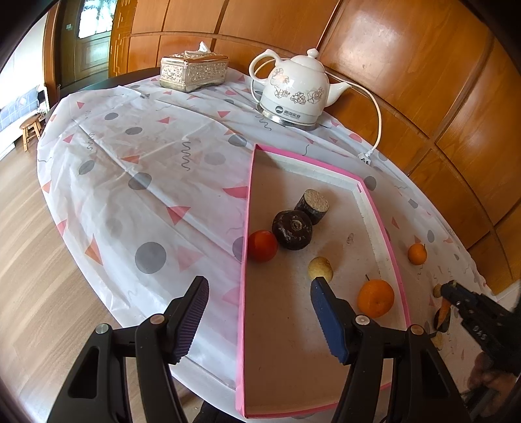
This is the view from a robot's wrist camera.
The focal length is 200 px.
pixel of the orange ... (375, 298)
the white floral kettle z-depth ... 339 mm
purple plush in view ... no
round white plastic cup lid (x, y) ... not in frame
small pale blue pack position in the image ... not in view
dark round fruit in frame ... yes
red fruit visible ... yes
